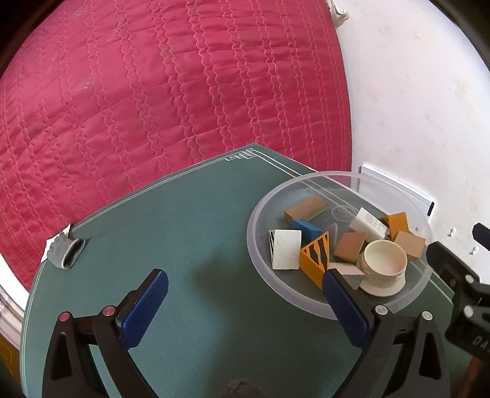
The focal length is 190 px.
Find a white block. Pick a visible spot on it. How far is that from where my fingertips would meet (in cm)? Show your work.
Where the fingertips would meet: at (246, 263), depth ~ 13.1 cm
White block: at (286, 249), depth ~ 19.0 cm
Forward = object depth - fingertip depth = 19.0 - 13.1 = 5.9 cm
Right of the fingertips ~ 4.1 cm
Down from the fingertips ~ 0.1 cm
Total distance = sqrt(forward**2 + right**2 + down**2) = sqrt(5.9**2 + 4.1**2 + 0.1**2) = 7.2 cm
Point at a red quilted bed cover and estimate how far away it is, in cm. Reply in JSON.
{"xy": [152, 92], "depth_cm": 37.2}
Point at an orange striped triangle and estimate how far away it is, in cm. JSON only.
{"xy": [315, 254], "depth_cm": 16.8}
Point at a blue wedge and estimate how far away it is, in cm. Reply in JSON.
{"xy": [307, 229], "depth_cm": 20.7}
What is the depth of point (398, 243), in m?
0.16
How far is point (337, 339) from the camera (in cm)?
12.2
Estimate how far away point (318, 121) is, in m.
0.61
